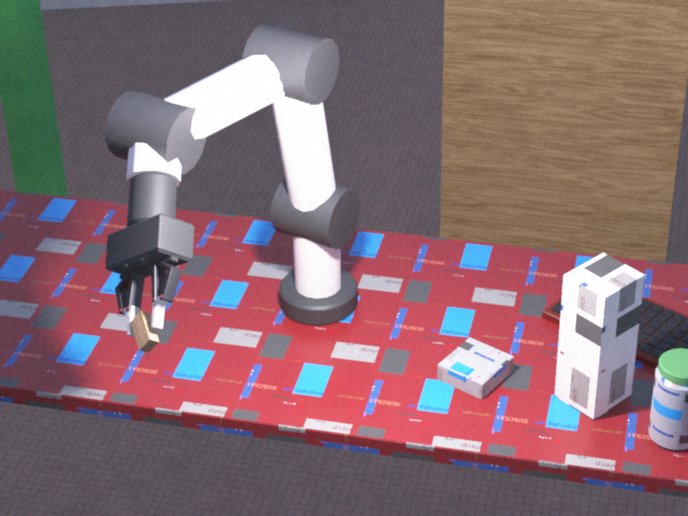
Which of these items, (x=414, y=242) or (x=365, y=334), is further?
(x=414, y=242)

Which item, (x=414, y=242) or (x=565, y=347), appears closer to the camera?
(x=565, y=347)

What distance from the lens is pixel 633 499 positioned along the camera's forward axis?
3.272m

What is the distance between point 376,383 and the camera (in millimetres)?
2145

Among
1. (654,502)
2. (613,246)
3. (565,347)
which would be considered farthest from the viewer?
(613,246)

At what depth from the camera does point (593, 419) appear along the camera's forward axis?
6.783 feet

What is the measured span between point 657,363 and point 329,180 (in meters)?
0.541

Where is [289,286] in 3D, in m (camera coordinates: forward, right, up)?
(2.291, -0.084, -0.044)

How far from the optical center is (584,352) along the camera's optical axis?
2.026 m

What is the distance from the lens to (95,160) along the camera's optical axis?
14.919ft

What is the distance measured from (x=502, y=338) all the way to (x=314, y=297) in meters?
0.290

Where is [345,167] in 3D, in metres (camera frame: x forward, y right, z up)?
(4.484, 0.004, 0.273)

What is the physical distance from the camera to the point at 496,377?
2.124 m

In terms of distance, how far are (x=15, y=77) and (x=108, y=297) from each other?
5.250ft

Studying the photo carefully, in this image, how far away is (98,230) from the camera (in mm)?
2498

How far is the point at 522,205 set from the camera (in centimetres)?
374.6

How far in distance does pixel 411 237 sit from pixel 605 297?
56.5 centimetres
